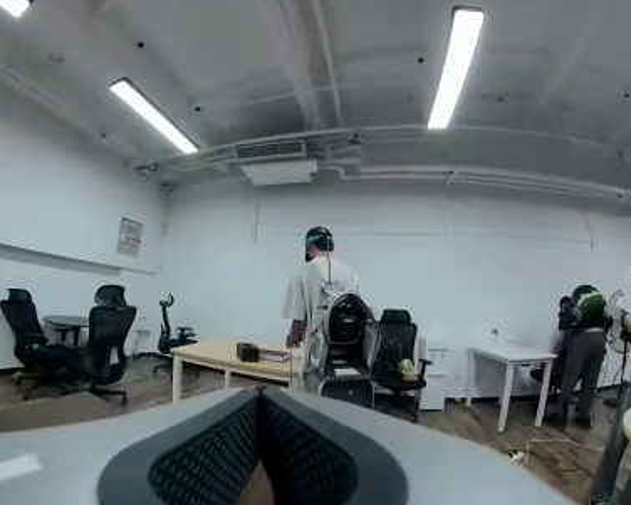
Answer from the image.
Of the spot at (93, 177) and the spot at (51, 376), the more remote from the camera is the spot at (93, 177).
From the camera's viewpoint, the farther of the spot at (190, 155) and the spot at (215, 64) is the spot at (190, 155).
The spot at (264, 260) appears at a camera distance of 3.6 m.
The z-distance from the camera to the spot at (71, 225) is 2.3 m.
